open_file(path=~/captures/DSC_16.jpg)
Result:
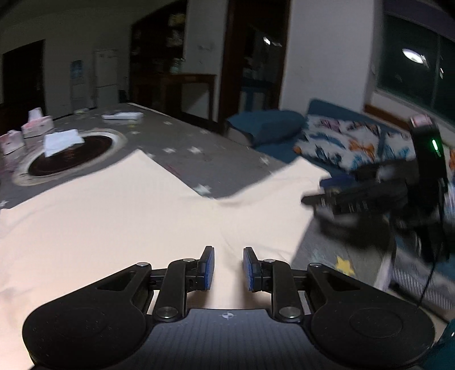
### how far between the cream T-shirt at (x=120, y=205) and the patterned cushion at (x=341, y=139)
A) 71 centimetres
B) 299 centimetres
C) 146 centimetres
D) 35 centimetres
C

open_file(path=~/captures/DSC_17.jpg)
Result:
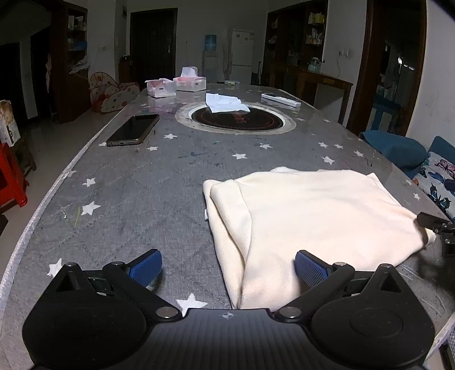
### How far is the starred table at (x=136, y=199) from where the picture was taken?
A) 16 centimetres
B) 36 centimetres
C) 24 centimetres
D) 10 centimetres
C

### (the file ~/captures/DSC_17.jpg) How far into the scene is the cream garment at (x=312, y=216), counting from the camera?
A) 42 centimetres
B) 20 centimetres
B

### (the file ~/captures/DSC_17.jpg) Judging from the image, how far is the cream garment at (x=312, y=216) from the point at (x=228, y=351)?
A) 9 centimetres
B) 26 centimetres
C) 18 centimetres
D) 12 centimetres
C

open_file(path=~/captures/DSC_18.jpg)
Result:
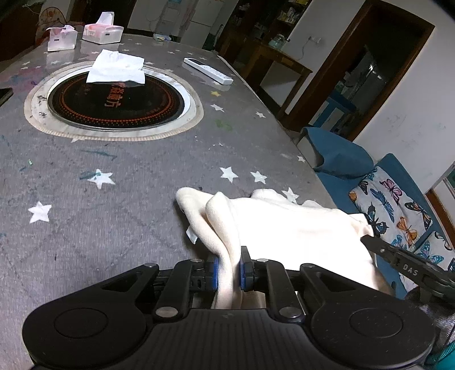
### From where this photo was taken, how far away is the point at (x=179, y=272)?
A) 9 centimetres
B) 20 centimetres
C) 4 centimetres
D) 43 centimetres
A

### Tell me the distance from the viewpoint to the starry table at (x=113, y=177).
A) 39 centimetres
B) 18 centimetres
B

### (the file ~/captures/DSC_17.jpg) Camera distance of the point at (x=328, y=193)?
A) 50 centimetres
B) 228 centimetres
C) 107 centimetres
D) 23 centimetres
D

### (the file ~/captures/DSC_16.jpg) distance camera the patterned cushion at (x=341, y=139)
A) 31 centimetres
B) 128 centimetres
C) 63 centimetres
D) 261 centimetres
B

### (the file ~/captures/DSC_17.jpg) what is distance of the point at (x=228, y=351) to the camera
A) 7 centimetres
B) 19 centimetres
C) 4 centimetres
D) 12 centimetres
C

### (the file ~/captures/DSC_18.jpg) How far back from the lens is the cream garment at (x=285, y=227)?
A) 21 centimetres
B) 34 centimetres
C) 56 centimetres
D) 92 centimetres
A

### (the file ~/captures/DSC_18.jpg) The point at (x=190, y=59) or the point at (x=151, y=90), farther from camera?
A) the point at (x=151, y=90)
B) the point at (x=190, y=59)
B

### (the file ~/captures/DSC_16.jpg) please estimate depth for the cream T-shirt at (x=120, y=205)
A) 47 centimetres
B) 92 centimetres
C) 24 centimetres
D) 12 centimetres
C

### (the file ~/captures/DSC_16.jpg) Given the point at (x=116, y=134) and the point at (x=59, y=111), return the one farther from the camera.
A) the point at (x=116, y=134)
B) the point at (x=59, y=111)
B

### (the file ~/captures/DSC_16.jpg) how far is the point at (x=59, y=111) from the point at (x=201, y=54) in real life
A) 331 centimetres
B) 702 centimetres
A

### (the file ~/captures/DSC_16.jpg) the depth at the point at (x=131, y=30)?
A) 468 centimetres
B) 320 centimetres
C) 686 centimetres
B

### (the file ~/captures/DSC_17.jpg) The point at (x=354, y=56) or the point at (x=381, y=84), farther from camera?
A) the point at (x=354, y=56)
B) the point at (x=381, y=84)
B

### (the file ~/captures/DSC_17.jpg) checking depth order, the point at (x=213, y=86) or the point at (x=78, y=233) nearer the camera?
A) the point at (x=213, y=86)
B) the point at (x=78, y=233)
B

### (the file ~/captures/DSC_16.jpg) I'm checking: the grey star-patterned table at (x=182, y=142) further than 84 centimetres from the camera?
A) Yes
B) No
B

